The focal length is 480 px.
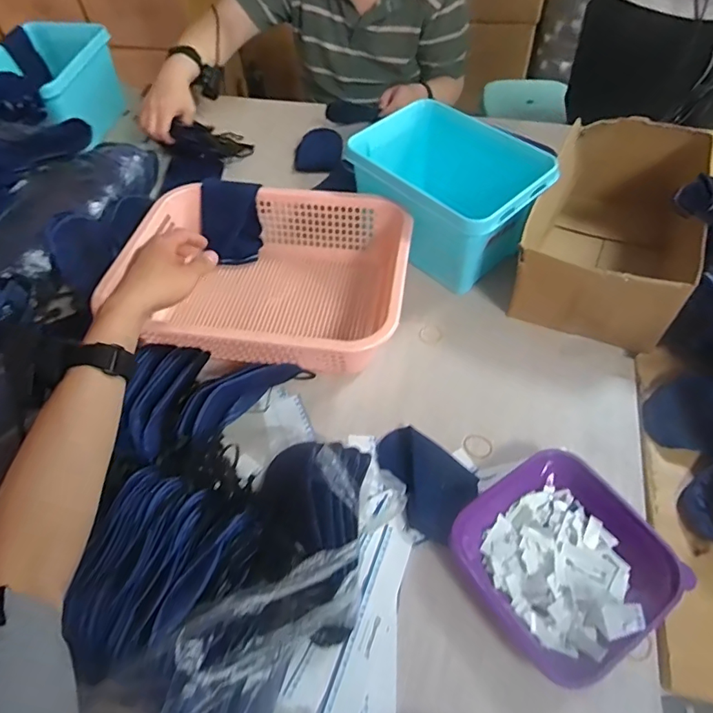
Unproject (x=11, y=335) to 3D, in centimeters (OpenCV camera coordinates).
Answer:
(-47.1, -2.9, 65.4)

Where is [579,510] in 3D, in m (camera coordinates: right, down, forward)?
(0.250, 0.173, 0.536)

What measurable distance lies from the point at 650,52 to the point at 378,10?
0.687 meters

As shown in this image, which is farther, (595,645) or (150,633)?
(595,645)

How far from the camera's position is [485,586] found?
0.495m

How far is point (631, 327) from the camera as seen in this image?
24.67 inches

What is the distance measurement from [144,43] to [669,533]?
260.3 cm

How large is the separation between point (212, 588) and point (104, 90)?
3.536 feet

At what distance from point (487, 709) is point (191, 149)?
0.990m

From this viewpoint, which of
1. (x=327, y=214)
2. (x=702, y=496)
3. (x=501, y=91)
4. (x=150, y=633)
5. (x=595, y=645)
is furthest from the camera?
(x=501, y=91)

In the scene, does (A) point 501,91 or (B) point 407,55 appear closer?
(B) point 407,55

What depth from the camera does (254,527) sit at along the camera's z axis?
0.485m

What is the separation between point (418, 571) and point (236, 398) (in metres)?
0.305

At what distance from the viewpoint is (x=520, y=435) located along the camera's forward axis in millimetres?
604

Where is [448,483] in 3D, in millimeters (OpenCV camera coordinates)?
(108, 149, 560)

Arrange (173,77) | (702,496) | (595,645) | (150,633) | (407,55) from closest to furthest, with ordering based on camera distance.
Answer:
(150,633) → (595,645) → (702,496) → (173,77) → (407,55)

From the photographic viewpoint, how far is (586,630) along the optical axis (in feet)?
1.554

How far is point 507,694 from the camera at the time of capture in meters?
0.461

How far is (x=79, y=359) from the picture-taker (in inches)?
15.97

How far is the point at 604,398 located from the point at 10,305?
80.4 centimetres

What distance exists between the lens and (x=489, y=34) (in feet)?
7.401

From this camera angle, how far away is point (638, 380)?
65.3 cm

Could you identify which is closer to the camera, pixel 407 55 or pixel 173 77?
pixel 173 77
